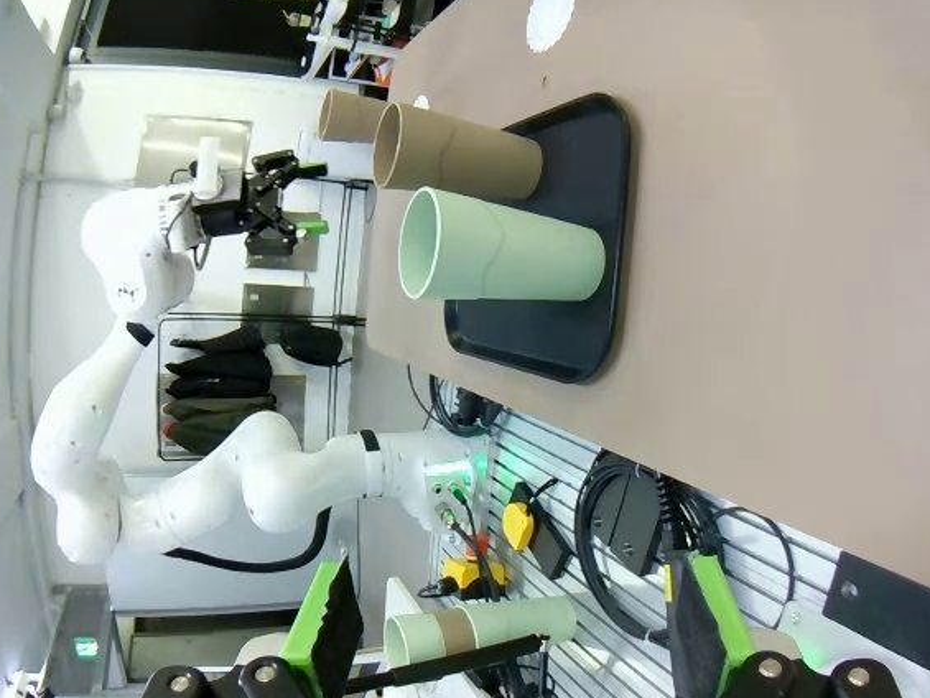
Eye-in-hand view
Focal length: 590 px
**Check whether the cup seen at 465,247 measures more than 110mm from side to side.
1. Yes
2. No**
2

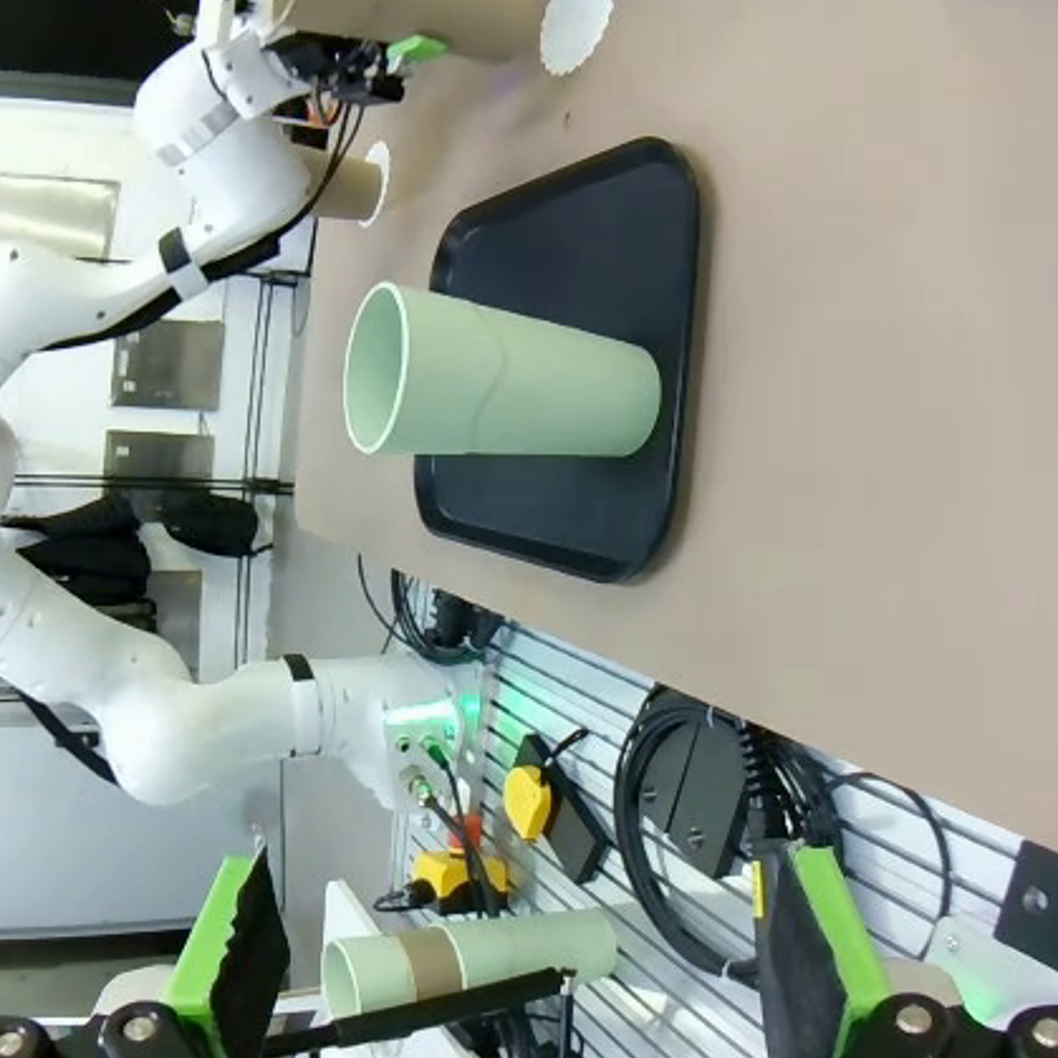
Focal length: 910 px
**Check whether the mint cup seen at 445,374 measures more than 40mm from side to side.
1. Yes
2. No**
1

